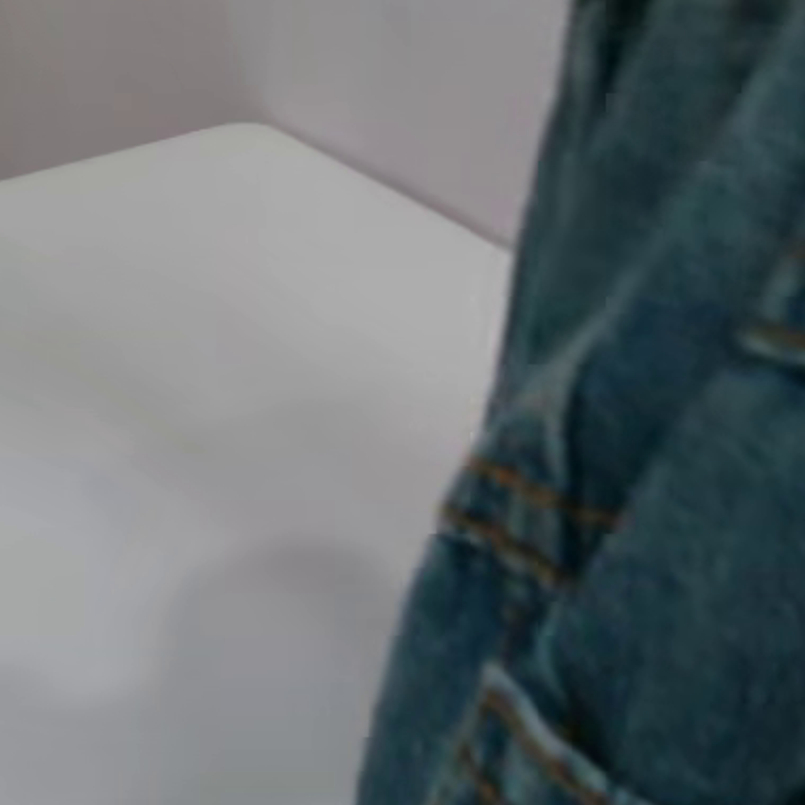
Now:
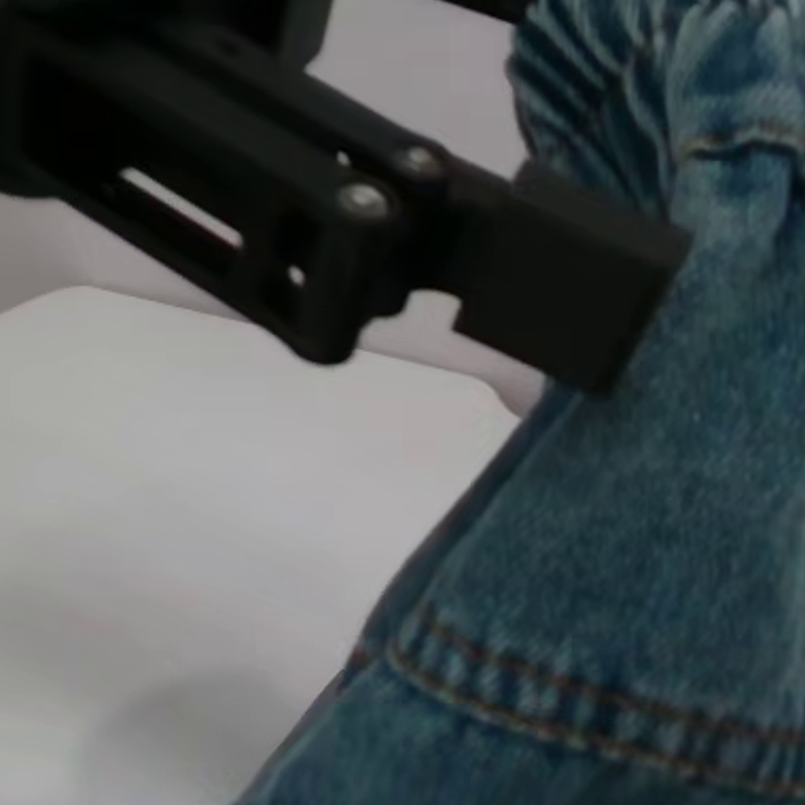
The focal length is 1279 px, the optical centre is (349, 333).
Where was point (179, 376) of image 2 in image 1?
[363, 267]
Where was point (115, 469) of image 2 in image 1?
[270, 375]
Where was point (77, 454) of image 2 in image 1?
[230, 342]
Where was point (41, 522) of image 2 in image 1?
[174, 424]
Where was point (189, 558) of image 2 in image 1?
[339, 528]
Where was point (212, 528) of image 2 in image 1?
[373, 493]
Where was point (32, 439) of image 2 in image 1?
[183, 308]
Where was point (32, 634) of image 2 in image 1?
[137, 582]
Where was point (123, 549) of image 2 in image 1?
[263, 492]
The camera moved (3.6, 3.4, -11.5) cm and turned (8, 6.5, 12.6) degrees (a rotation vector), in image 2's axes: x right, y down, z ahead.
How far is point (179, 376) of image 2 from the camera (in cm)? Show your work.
In image 1: (363, 267)
Lens distortion: small
With the camera's turn undone = (363, 267) rotated by (-8, -6.5, -12.6) degrees = (223, 459)
Shift in y = 459 - 376 = 83 px
Pixels from centre = 459 - 333 = 126 px
Depth = (focal length · move down - pixels from centre · move ahead) / shift = (1279 · 3.4 - 126 · (-11.5)) / 83 = (4348.6 - (-1449)) / 83 = 5797.6 / 83 = 69.9 cm
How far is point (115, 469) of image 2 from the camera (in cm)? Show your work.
In image 1: (270, 375)
Lens distortion: small
With the camera's turn undone = (270, 375) rotated by (-8, -6.5, -12.6) degrees = (153, 589)
Shift in y = 589 - 469 = 120 px
Pixels from centre = 589 - 333 = 256 px
Depth = (focal length · move down - pixels from centre · move ahead) / shift = (1279 · 3.4 - 256 · (-11.5)) / 120 = (4348.6 - (-2944)) / 120 = 7292.6 / 120 = 60.8 cm
